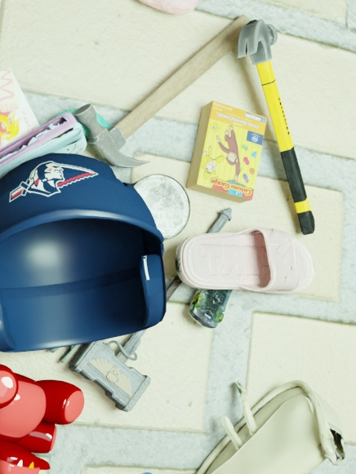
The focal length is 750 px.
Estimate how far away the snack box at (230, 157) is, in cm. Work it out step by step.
Opposite edges: (236, 107), (218, 196)
True size ≈ 13.2 cm
Size in pixels = √((236 - 218)² + (196 - 107)²) = 91 px
Distance from the camera = focal length · true size / size in pixels = 750 · 13.2 / 91 = 108.8 cm
